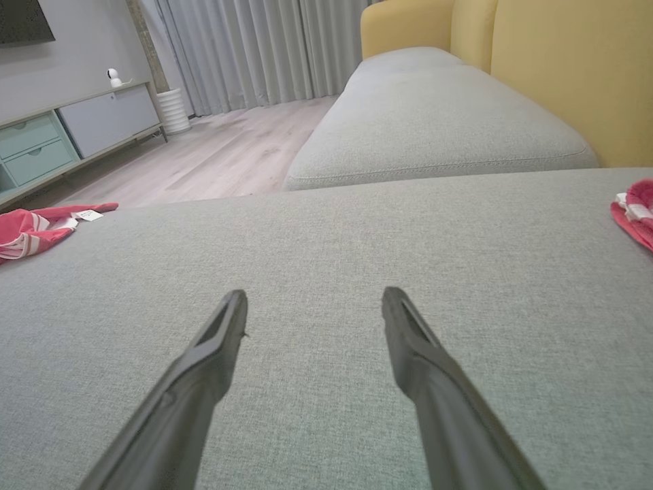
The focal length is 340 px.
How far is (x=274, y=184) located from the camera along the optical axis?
162.5 centimetres

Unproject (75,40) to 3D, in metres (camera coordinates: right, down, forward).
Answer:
(-1.887, -1.546, 2.482)

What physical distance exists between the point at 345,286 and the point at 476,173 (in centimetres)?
42.8

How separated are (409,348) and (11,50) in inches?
120.78

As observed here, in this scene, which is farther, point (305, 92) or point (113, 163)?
point (305, 92)

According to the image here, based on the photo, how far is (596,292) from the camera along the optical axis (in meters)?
0.22

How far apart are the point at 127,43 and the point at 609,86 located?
142.21 inches

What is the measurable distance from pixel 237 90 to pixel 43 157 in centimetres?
230.3

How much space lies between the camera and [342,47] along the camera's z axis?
11.114 ft

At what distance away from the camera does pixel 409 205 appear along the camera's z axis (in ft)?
1.18

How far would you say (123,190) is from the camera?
6.438 ft

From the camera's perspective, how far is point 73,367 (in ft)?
0.77

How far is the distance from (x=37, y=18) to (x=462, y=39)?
104.24 inches

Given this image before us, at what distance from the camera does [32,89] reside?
2.15 meters

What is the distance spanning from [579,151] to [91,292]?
28.12 inches

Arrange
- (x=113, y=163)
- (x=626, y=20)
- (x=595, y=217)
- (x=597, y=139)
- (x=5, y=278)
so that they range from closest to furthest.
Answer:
(x=595, y=217)
(x=5, y=278)
(x=626, y=20)
(x=597, y=139)
(x=113, y=163)

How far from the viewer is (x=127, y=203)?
1.73 m

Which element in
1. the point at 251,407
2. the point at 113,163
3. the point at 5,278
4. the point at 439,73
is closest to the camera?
the point at 251,407

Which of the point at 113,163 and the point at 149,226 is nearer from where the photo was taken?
the point at 149,226

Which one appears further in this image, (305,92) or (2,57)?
(305,92)

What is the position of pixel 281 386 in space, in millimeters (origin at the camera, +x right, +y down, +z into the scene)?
(-27, 86, 196)

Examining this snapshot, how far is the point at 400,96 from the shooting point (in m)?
0.94

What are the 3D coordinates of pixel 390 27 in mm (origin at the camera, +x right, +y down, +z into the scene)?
(444, -1527, 2480)
